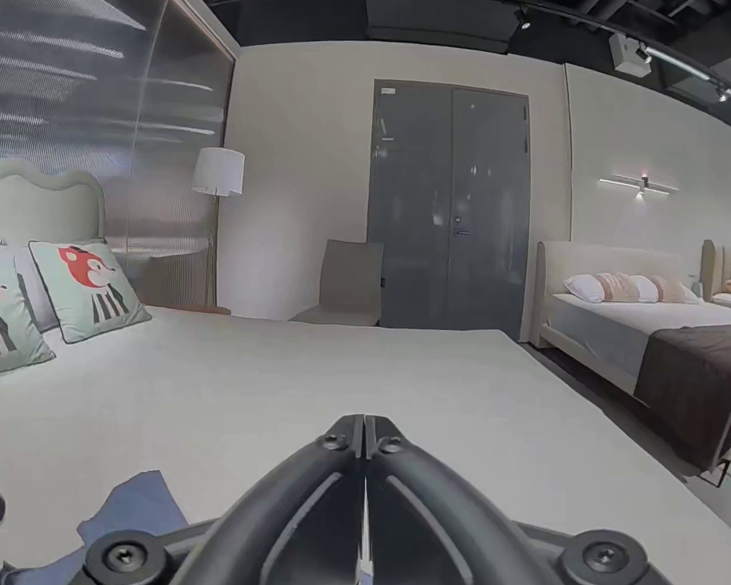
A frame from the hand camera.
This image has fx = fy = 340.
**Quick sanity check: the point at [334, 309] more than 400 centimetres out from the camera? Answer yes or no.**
No.

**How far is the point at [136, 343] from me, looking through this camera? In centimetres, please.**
Roughly 92.7 centimetres.

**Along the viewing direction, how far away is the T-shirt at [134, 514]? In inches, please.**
Roughly 12.1 inches.

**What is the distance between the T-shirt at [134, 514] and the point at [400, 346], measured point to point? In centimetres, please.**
Roughly 91.7 centimetres.

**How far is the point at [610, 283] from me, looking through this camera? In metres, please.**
Roughly 2.273 metres.

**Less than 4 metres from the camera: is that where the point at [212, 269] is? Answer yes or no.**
Yes.

